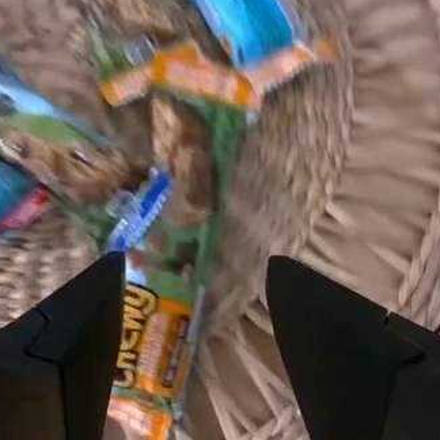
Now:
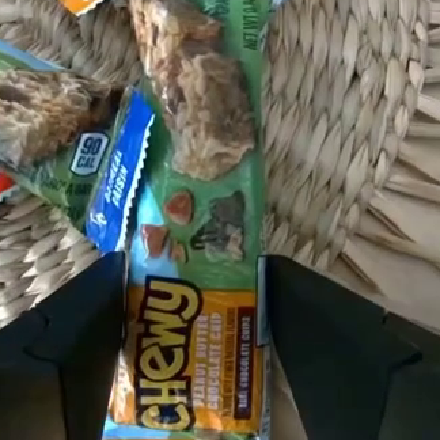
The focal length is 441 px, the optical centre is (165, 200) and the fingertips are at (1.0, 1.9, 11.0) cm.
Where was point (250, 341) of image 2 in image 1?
[183, 337]
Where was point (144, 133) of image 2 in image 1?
[160, 198]
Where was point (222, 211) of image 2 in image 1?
[183, 250]
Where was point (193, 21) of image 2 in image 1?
[191, 124]
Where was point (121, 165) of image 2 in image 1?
[138, 214]
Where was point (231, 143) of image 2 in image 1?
[199, 208]
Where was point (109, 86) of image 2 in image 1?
[145, 165]
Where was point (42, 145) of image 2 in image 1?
[92, 194]
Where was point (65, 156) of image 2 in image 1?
[106, 204]
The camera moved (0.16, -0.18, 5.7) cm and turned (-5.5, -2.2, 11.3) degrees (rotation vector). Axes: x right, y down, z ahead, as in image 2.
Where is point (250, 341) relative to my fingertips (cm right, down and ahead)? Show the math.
Match in image 1: (183, 337)
Lens distortion: small
With the camera's turn undone = (183, 337) rotated by (5.5, 2.2, -11.3) degrees = (221, 285)
Shift in y = 285 - 341 = -56 px
Pixels from centre = 285 - 200 = 85 px
Depth = (focal length * move down - pixels from centre * move ahead) / shift = (441 * (-0.18) - 85 * 5.7) / (-56) = (-79.38 - 484.5) / (-56) = -563.88 / (-56) = 10.1 cm
Right of the camera = (x - centre x) * depth / focal length = (250 - 165) * 10.1 / 441 = 1.9 cm
Down from the camera = (y - centre y) * depth / focal length = (341 - 200) * 10.1 / 441 = 3.2 cm
Offset = (right, down, depth) - fingertips = (1.9, 3.2, 10.1) - (1.0, 1.9, 11.0) = (0.9, 1.3, -0.9) cm
If I closed now, would that point be between the fingertips? yes
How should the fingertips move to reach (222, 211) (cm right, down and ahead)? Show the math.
Match in image 1: (183, 250)
Lens distortion: small
With the camera's turn undone = (183, 250) rotated by (5.5, 2.2, -11.3) degrees = (205, 202)
Shift in x = 205 - 222 = -17 px
Pixels from centre = 205 - 165 = 40 px
Depth = (focal length * move right - pixels from centre * move ahead) / shift = (441 * 0.16 - 40 * 5.7) / (-17) = (70.56 - 228) / (-17) = -157.44 / (-17) = 9.3 cm
Right of the camera = (x - centre x) * depth / focal length = (222 - 165) * 9.3 / 441 = 1.2 cm
Down from the camera = (y - centre y) * depth / focal length = (211 - 200) * 9.3 / 441 = 0.2 cm
Offset = (right, down, depth) - fingertips = (1.2, 0.2, 9.3) - (1.0, 1.9, 11.0) = (0.2, -1.7, -1.7) cm
If I closed now, would that point be between the fingertips? no
